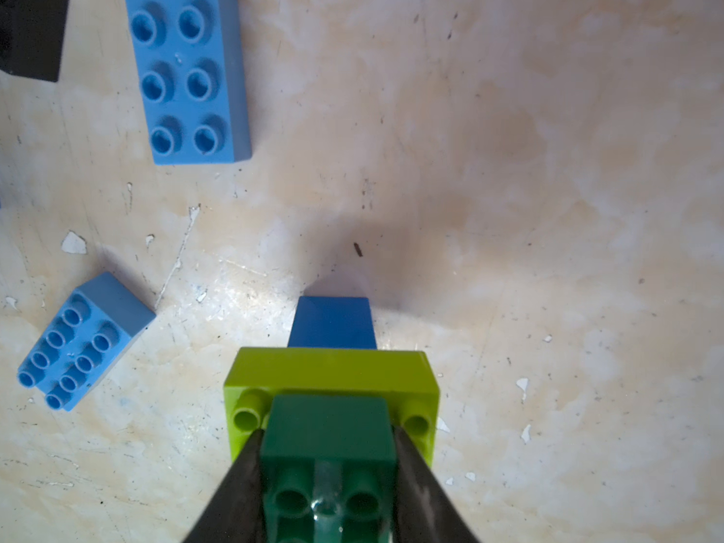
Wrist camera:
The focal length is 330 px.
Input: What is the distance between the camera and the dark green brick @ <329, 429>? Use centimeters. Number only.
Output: 8.5
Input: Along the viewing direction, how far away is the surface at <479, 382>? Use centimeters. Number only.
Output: 16.4
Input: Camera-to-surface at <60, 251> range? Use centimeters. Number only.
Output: 14.5
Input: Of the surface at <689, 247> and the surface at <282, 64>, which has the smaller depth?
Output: surface at <282, 64>
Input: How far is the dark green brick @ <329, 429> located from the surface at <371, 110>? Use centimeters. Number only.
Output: 10.4
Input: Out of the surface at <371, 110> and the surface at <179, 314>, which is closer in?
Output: surface at <371, 110>
